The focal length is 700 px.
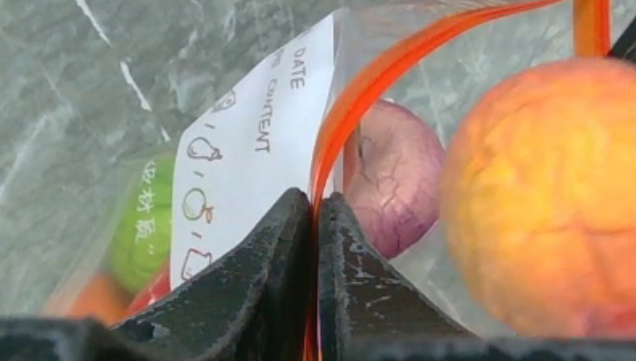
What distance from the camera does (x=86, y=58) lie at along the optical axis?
37.0 centimetres

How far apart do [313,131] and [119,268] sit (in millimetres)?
214

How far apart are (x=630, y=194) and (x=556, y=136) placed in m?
0.02

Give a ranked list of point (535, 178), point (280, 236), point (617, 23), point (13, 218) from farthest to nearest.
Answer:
1. point (617, 23)
2. point (13, 218)
3. point (535, 178)
4. point (280, 236)

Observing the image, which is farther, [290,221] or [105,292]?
[105,292]

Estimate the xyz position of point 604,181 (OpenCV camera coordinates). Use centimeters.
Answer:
(5.5, 0.0, 13.2)

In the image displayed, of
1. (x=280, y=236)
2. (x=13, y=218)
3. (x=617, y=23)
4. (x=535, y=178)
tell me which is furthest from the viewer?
(x=617, y=23)

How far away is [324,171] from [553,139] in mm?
48

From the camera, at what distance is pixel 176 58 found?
380 millimetres

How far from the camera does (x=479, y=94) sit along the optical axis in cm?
41.4

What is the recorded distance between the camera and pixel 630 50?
0.16 m

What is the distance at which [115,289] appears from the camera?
35.1 centimetres

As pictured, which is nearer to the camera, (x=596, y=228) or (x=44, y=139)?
(x=596, y=228)

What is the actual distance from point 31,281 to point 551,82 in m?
0.28

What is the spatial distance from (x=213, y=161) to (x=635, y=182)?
0.11m

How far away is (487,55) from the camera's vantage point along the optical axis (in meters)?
0.42

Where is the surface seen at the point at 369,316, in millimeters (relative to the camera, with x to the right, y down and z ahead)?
(6, 16, 83)

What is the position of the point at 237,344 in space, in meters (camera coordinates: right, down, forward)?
(-0.008, 0.016, 0.071)

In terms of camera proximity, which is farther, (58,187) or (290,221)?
(58,187)

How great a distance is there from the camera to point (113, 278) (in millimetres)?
352

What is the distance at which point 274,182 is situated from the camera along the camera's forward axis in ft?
0.56

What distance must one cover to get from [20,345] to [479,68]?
405mm

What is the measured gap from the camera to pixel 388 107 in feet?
1.01
